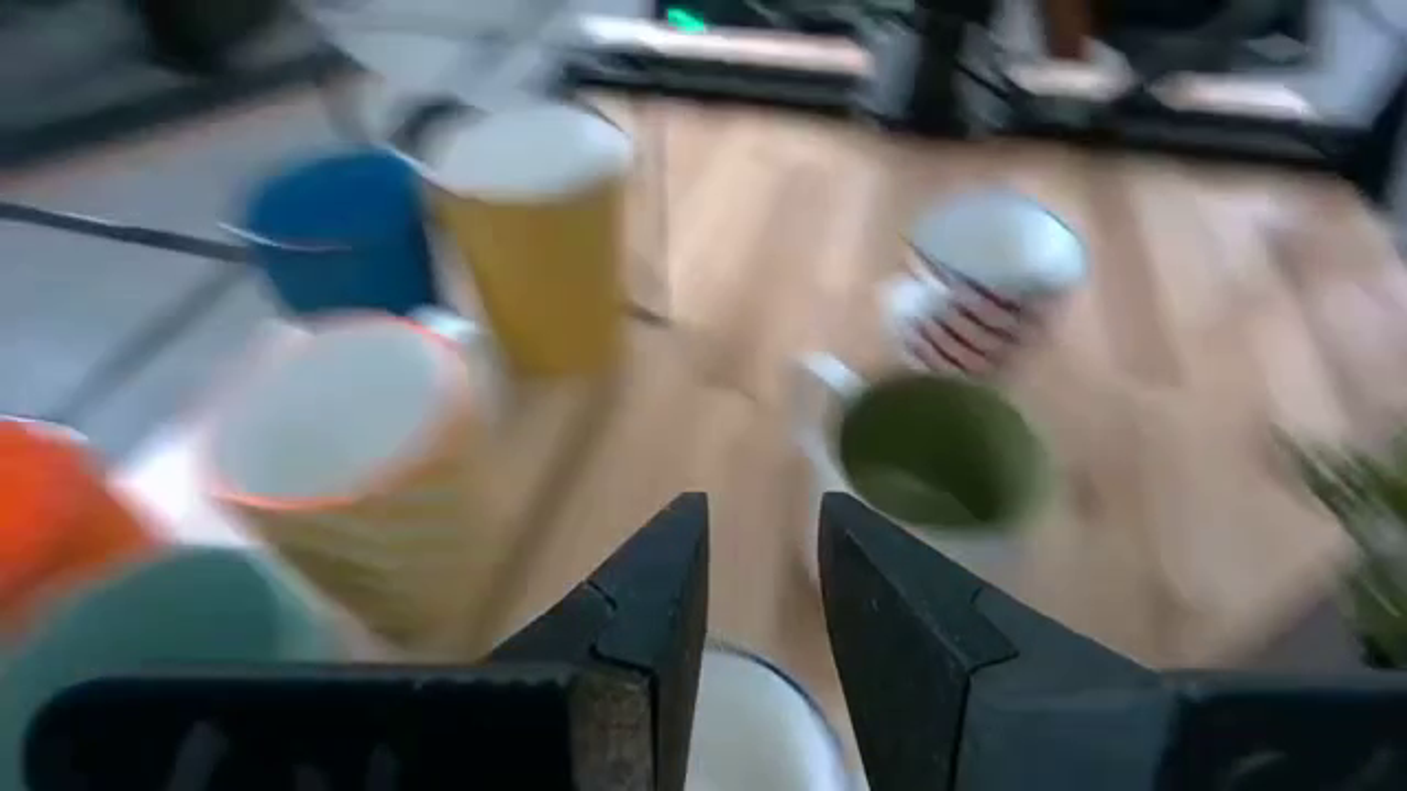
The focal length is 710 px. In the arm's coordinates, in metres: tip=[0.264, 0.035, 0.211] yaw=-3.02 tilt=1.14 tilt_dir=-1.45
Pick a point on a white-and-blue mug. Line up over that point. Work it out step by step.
White-and-blue mug: pixel (757, 726)
Where the gripper would land: below the picture
Error right in the picture ≈ 0.002 m
Error up in the picture ≈ 0.017 m
Picture right, in the arm's axes = (cos(yaw), sin(yaw)) = (cos(-3.02), sin(-3.02)) = (-0.993, -0.121)
Picture up, in the arm's axes = (-sin(yaw), cos(yaw)) = (0.121, -0.993)
Move = error right × picture right + error up × picture up = 0.002 × (-0.993, -0.121) + 0.017 × (0.121, -0.993) = (0.000, -0.017) m
Target = tip + move = (0.264, 0.035) + (0.000, -0.017) = (0.264, 0.018) m
Distance to move = √(0.000² + (-0.017)²) = 0.017 m
Already lined up (within 0.02 m)? 0.017 < 0.02, so yes
